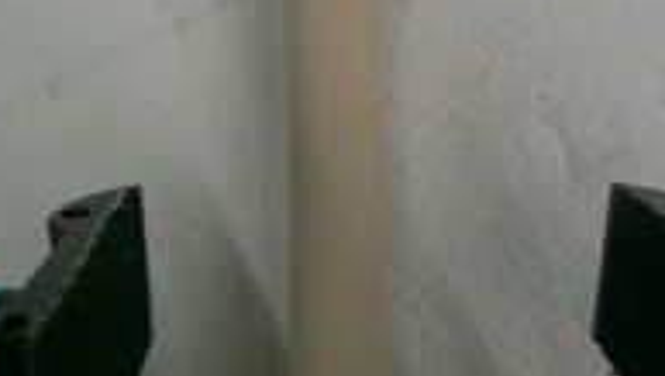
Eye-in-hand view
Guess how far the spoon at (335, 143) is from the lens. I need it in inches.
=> 4.7 inches
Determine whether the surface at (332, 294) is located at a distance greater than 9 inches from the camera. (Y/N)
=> N
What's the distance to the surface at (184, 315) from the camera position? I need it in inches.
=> 4.6 inches
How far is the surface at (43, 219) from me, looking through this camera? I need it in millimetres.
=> 119 millimetres
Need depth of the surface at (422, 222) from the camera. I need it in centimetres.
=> 12.1 centimetres
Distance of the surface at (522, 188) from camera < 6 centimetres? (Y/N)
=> N
